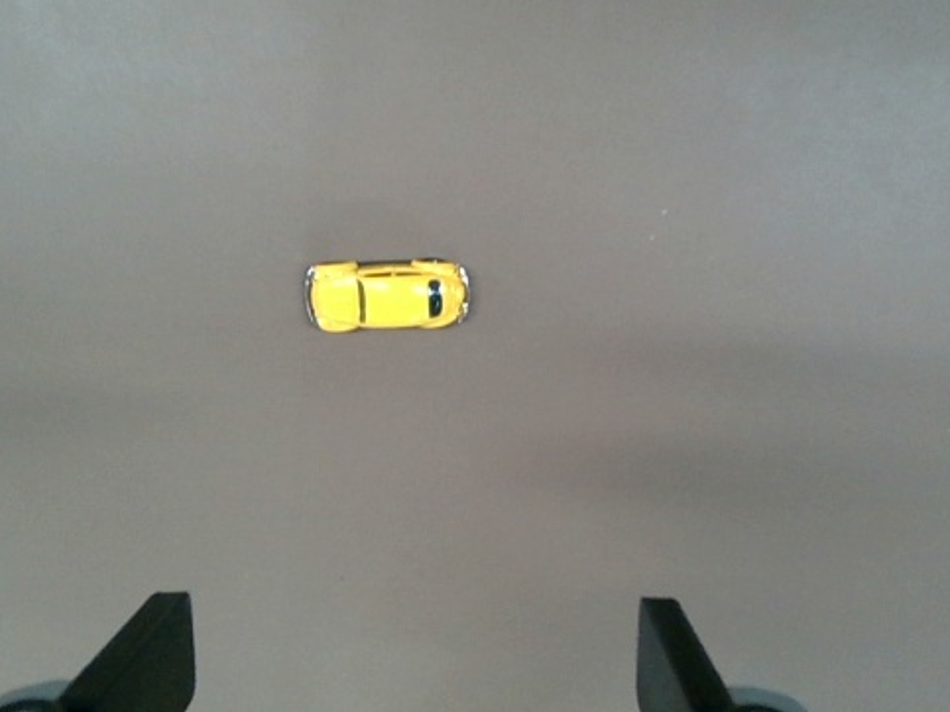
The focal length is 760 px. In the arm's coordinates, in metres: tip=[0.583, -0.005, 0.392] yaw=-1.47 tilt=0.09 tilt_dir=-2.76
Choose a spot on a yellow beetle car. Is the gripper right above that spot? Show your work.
Yellow beetle car: at (421, 294)
Where the gripper would land: (438, 319)
Error right in the image ≈ -0.011 m
Error up in the image ≈ 0.018 m
Image right, in the arm's axes = (cos(yaw), sin(yaw)) = (cos(-1.47), sin(-1.47)) = (0.101, -0.995)
Image up, in the arm's axes = (-sin(yaw), cos(yaw)) = (0.995, 0.101)
Move = error right * image right + error up * image up = -0.011 * (0.101, -0.995) + 0.018 * (0.995, 0.101) = (0.017, 0.013) m
Target = tip + move = (0.583, -0.005) + (0.017, 0.013) = (0.600, 0.008) m
Distance to move = sqrt(0.017^2 + 0.013^2) = 0.021 m
Lined up (within 0.02 m)? 0.021 >= 0.02, so no
